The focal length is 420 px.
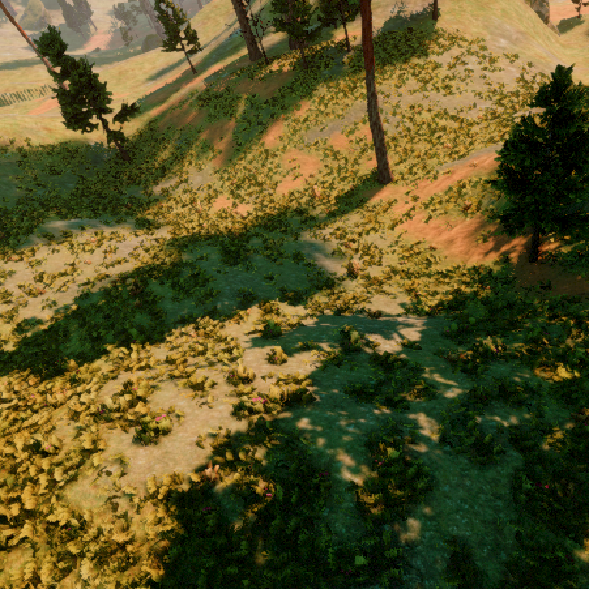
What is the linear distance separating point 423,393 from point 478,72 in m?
29.0

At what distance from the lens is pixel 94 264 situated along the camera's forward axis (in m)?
19.5

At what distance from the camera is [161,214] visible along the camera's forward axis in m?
26.8

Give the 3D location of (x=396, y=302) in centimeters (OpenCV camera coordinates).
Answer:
(398, 39, 1623)

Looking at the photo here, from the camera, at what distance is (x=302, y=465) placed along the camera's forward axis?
7.28 m

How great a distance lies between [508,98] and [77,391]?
3063cm

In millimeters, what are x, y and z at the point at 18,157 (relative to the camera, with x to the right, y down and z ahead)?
(-19730, -9608, 31508)

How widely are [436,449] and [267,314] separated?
8.54m

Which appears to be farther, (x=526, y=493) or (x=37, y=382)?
(x=37, y=382)

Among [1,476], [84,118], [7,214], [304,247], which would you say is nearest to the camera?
[1,476]

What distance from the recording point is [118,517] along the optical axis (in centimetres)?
643

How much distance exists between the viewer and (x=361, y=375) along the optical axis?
1067cm

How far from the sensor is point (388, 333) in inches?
516

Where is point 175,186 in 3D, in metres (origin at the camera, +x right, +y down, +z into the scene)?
(-8.17, -7.29, 29.97)

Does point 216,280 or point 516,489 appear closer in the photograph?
point 516,489

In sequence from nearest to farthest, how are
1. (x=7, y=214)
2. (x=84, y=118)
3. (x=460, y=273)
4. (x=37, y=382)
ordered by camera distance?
(x=37, y=382), (x=460, y=273), (x=7, y=214), (x=84, y=118)

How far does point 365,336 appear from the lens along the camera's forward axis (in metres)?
12.7

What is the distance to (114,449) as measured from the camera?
24.7 ft

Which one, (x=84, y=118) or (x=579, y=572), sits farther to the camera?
(x=84, y=118)

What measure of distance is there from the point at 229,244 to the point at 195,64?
102ft

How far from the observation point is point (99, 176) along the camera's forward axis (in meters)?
32.1

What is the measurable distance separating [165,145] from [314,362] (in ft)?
91.9

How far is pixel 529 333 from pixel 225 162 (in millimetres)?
23841
